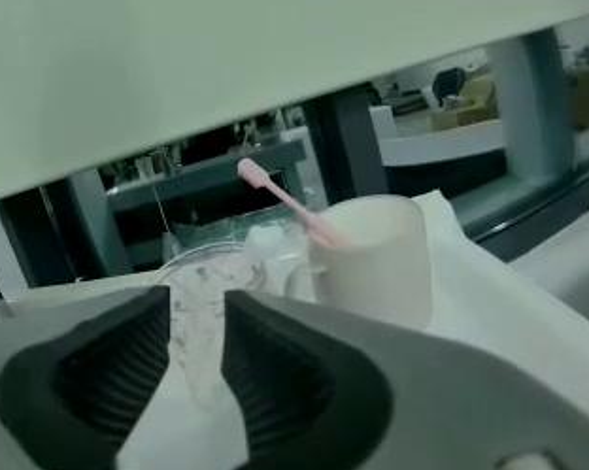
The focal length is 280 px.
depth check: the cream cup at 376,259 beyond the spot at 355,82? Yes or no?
no
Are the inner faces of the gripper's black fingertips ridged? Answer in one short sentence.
Yes, the black fingertips have ridges on them.
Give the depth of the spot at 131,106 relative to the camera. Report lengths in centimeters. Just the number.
37.5
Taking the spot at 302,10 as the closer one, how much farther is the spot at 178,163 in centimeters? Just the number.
68.5
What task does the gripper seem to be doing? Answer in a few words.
Handling items on a white surface
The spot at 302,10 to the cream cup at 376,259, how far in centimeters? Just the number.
39.4
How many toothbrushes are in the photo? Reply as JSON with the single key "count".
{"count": 1}
